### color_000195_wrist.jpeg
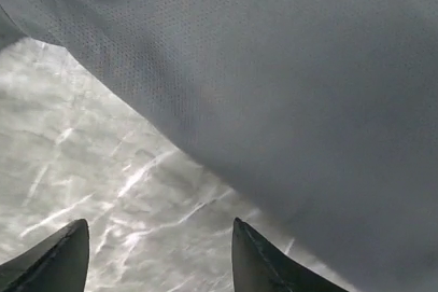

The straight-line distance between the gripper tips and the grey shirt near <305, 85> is 7.8cm.
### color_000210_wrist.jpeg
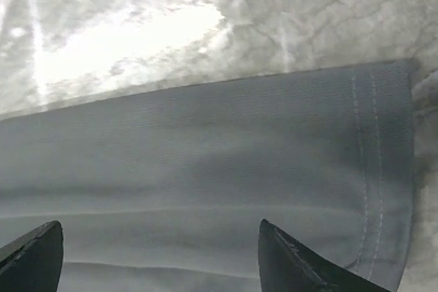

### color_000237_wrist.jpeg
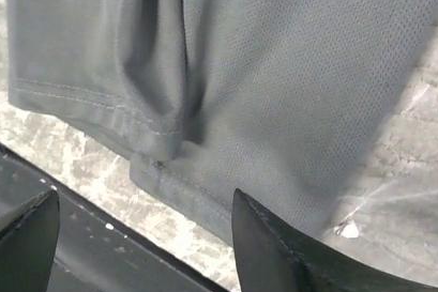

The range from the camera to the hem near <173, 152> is 22.0cm.
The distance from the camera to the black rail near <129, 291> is 28.6cm.
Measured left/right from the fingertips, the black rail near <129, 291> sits 1.5cm left.
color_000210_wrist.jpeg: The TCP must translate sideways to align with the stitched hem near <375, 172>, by 9.0cm right.
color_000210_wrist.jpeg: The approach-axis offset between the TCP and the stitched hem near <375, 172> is 3.5cm.
